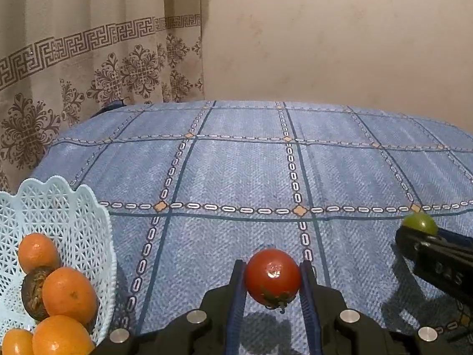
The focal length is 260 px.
In the real scene, the blue checked bedspread near 232,164 and the red tomato near 273,276 are separated by 18 cm, point to point.
Looking at the pale lattice basket near 77,215 and the red tomato near 273,276, the camera sits closer to the red tomato.
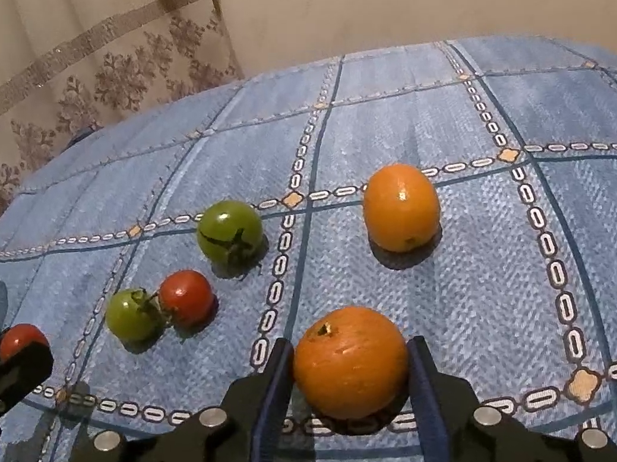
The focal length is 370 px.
In the real scene, the small red tomato near 186,296 and the large orange near 349,360 are separated by 9 cm, point to point.
Looking at the large orange near 349,360 and the larger green tomato near 229,232, the camera sits closer to the large orange.
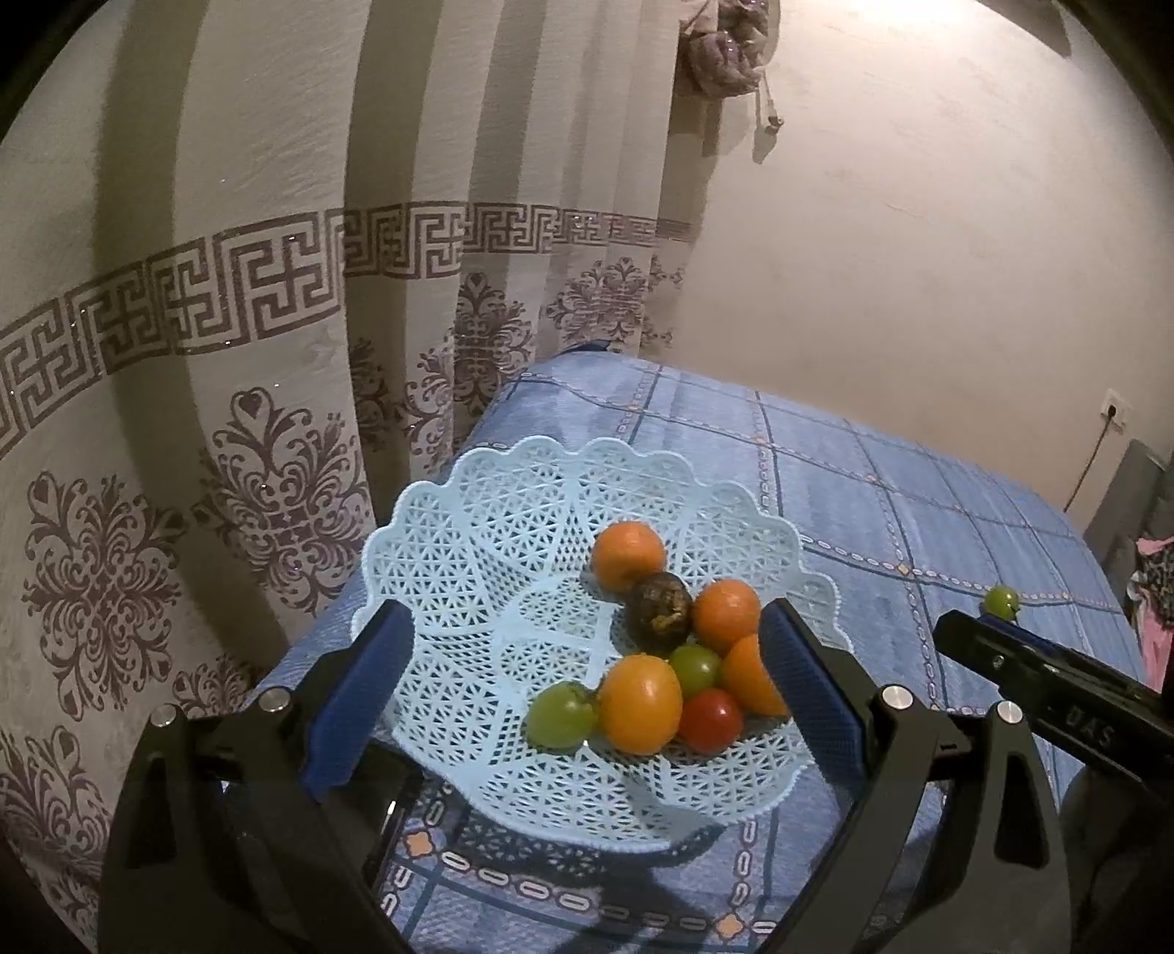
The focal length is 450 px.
In the real scene, the pale blue lattice basket near 471,515 and the curtain near 219,366 are separated by 15 cm, point to point.
Looking at the dark wrinkled fruit near 660,605 and the curtain near 219,366, the camera sits closer to the curtain.
